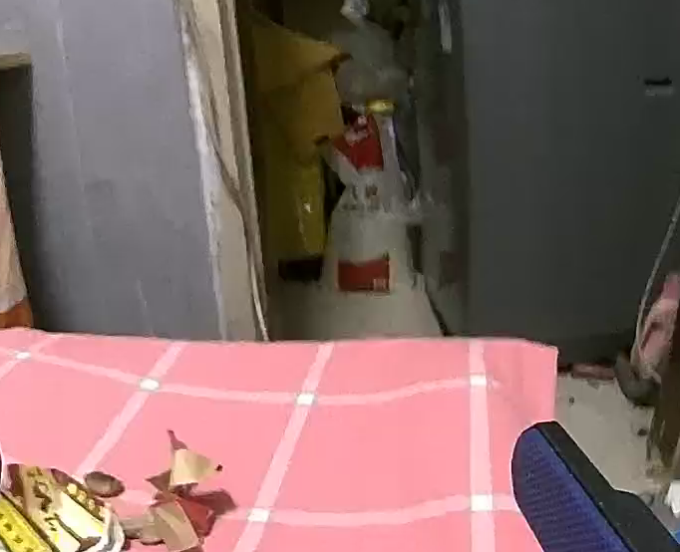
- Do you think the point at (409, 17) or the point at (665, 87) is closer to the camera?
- the point at (665, 87)
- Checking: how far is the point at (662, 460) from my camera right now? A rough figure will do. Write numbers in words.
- ninety-five centimetres
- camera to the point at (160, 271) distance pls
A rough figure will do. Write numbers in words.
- seventy-seven centimetres
